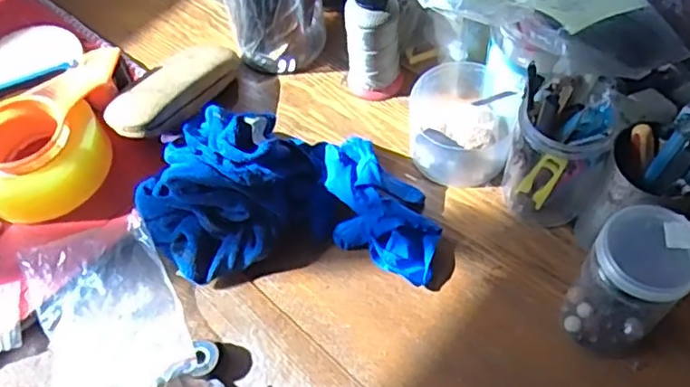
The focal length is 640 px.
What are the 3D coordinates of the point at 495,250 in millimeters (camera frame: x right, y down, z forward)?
(130, 49, 553)

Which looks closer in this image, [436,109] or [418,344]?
[418,344]

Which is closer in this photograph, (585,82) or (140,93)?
(585,82)

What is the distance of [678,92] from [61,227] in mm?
542

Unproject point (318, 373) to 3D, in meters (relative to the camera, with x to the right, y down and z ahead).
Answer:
(-0.021, 0.141, 0.499)

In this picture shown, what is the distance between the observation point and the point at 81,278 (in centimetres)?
52.2

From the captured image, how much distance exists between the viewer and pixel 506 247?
554 millimetres

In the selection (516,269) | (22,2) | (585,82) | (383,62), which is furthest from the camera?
(22,2)

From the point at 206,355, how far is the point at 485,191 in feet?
0.928

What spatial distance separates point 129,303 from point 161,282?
30mm

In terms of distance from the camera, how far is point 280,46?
0.663m

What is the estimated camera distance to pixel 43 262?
0.529 metres

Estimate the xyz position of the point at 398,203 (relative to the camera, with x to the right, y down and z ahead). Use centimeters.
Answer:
(4.5, 0.9, 54.0)

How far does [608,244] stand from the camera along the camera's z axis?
42.2 centimetres

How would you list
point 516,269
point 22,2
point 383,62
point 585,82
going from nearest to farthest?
point 585,82 → point 516,269 → point 383,62 → point 22,2

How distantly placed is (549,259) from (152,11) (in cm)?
51.5

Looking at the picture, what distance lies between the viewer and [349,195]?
0.549 meters

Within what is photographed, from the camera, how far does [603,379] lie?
1.585 ft

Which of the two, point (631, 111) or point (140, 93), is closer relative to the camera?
point (631, 111)

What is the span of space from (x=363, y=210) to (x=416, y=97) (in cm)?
11.9

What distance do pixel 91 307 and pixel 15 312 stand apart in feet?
0.205

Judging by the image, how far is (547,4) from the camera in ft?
1.535

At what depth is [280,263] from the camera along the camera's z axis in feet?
1.808
